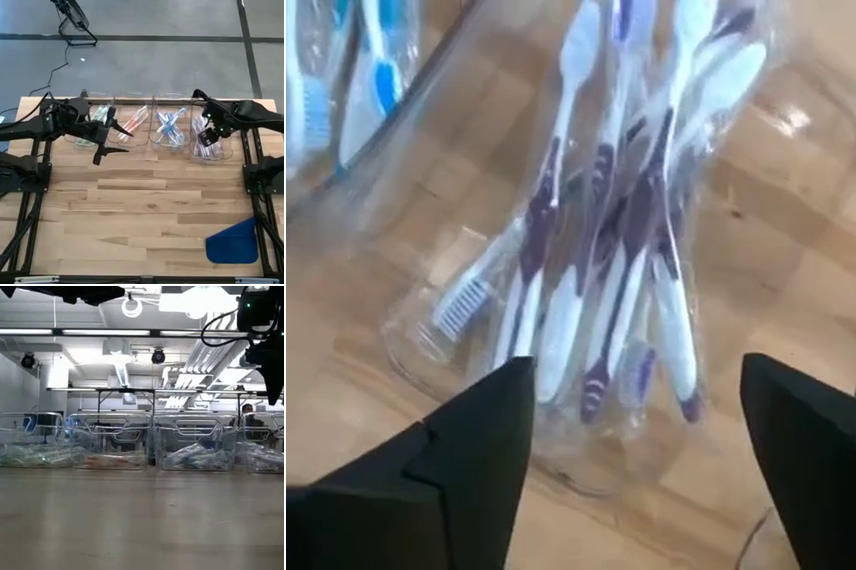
[INFO] end effector lateral offset to the blue toothbrushes at pixel (319, 96): 11.6 centimetres to the left
[INFO] the blue toothbrushes at pixel (319, 96) depth value: 19.2 centimetres
